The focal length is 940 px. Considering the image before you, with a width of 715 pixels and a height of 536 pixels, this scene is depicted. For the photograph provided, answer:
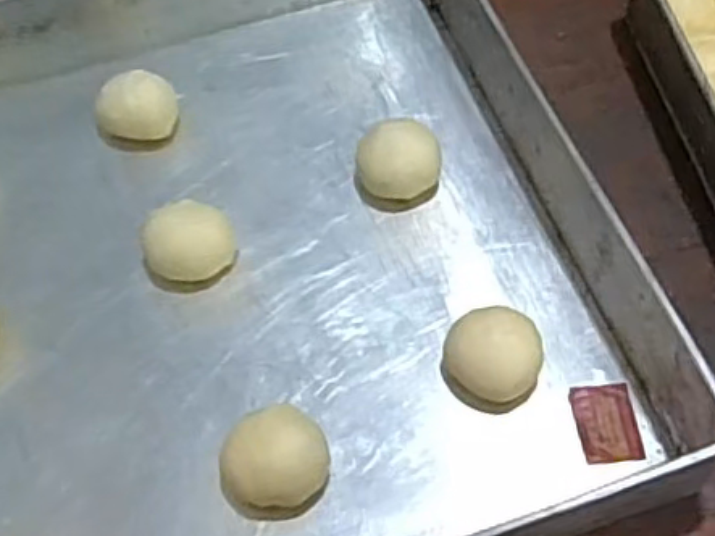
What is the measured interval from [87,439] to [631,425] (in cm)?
27.1

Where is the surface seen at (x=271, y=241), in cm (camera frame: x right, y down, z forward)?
(-4.8, -1.5, 54.0)

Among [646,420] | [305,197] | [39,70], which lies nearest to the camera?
[646,420]

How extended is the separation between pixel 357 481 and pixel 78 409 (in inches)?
6.00

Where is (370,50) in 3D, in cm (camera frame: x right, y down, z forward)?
(0.9, -14.4, 61.9)

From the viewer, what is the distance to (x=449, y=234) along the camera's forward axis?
20.89 inches

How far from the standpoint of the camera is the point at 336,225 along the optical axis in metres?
0.544

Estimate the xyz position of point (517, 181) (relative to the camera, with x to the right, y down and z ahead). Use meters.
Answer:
(0.094, -0.051, 0.542)

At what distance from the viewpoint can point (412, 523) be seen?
440mm

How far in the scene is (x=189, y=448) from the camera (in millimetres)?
475

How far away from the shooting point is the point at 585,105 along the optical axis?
22.75 inches

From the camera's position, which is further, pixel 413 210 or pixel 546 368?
pixel 413 210

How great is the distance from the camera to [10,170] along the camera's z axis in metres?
0.594

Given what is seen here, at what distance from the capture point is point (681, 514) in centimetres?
43.2

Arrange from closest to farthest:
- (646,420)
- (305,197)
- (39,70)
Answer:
(646,420)
(305,197)
(39,70)

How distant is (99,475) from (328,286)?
15.1 cm

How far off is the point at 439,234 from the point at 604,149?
0.117 metres

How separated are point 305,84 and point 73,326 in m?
0.213

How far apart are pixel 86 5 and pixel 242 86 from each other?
0.355ft

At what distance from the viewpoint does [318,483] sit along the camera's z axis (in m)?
0.447

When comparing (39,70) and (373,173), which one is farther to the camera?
(39,70)

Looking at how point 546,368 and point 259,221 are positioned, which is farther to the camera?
point 259,221

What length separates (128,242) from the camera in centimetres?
54.9
